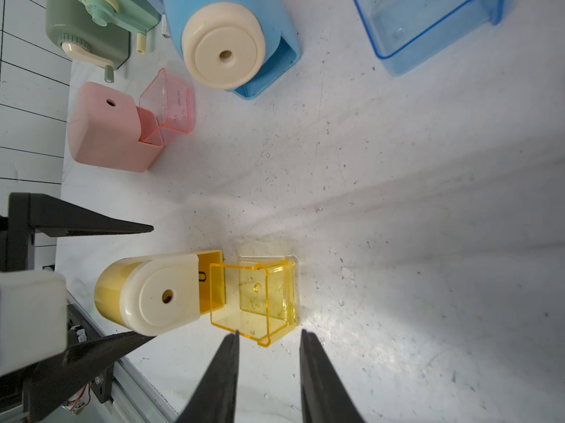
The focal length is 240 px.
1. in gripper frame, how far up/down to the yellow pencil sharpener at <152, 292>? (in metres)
0.025 down
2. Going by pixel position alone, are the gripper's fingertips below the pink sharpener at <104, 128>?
yes
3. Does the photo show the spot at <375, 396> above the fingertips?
no
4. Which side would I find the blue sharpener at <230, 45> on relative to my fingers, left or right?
left
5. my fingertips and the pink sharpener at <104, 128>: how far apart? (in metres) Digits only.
0.241
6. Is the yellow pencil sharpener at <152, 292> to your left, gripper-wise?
yes
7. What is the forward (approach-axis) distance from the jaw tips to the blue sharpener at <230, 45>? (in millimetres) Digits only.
98
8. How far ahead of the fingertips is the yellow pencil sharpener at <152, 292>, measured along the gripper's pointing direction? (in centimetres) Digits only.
5.2
